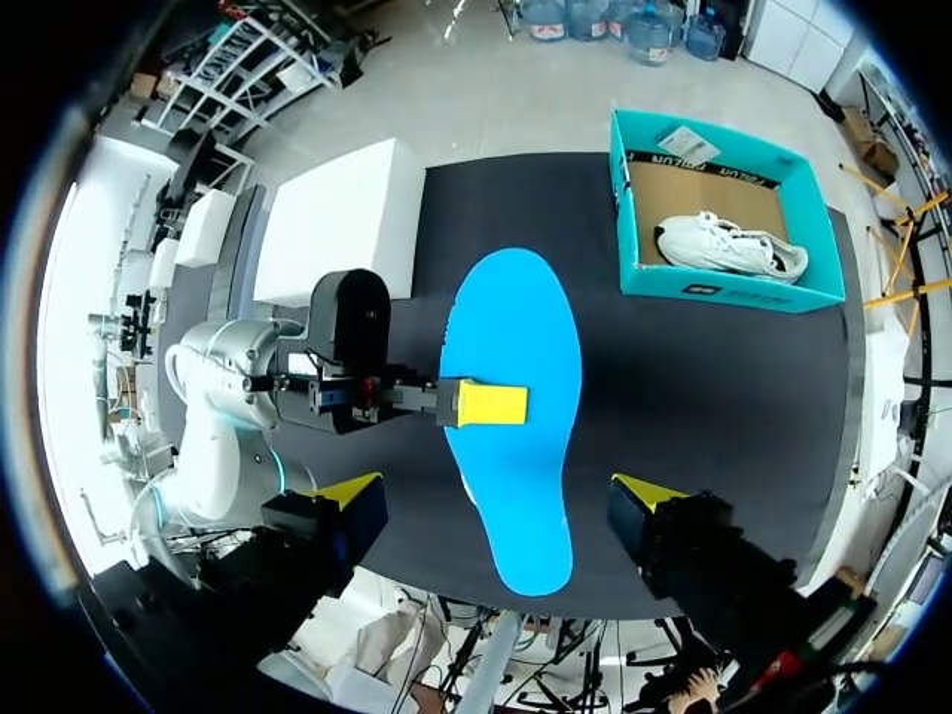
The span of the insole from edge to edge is 8.0 centimeters.
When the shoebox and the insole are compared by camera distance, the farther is the shoebox.
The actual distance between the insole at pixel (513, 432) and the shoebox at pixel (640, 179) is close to 55.6 centimeters.
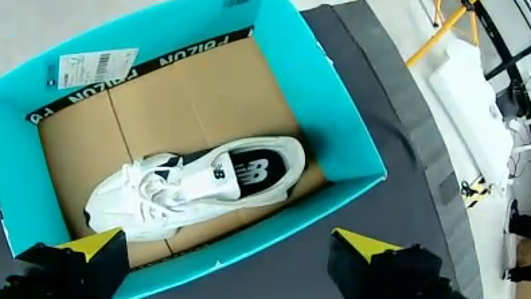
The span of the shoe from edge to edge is 7.9 centimeters.
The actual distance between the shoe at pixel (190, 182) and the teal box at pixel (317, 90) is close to 18.8 centimeters.
